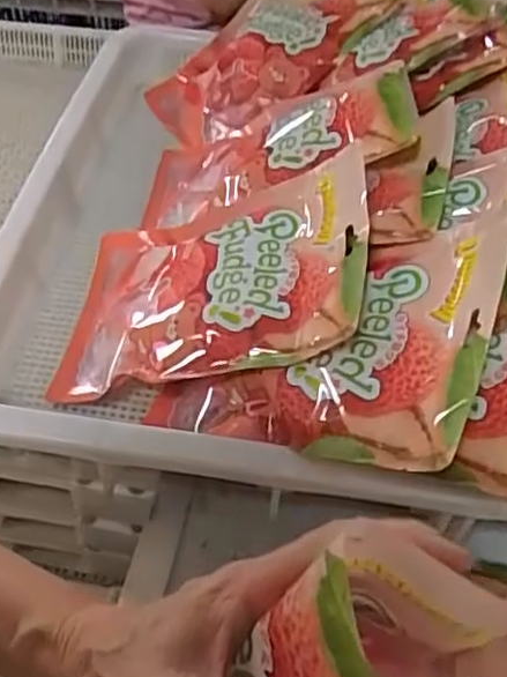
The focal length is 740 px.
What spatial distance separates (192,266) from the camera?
1.557ft

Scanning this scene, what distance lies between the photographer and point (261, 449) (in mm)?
401

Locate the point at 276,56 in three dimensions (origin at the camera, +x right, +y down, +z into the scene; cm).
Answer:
(1.9, -24.2, 65.2)

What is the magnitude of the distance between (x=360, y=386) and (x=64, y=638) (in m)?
0.189

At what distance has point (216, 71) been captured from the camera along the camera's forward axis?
670 millimetres

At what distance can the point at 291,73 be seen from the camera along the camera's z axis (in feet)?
2.141

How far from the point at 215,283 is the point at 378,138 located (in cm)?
15.7

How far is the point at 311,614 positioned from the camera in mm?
207

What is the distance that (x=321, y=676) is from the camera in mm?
199

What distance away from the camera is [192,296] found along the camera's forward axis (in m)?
0.451

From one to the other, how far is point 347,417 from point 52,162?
0.991ft

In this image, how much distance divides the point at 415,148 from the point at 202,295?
181 mm

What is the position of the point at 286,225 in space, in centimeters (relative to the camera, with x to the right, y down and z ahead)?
(2.0, -7.0, 47.5)

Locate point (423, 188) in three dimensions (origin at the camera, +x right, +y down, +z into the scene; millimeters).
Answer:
(106, -94, 480)

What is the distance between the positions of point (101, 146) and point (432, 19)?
0.972ft

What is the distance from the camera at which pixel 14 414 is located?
1.344 feet

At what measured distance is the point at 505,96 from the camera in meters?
0.556
